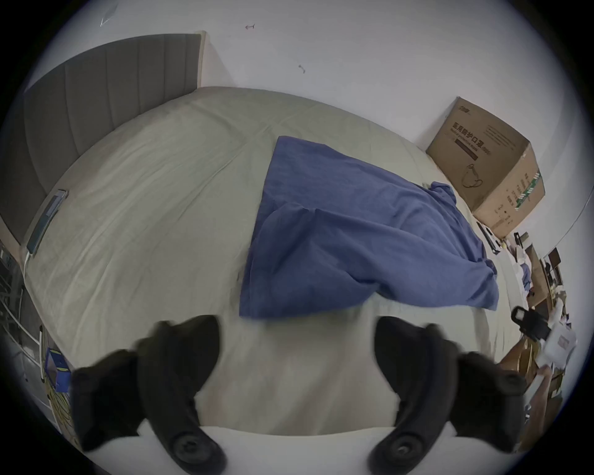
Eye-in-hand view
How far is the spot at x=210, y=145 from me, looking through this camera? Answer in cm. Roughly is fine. ~29 cm
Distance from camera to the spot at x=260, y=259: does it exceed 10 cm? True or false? true
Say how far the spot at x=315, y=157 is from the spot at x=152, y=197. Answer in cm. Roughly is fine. ~30 cm
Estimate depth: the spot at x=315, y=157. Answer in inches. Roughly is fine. ~13 in
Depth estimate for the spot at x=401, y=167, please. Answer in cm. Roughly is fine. ~47 cm
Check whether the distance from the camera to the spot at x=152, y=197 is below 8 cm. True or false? false
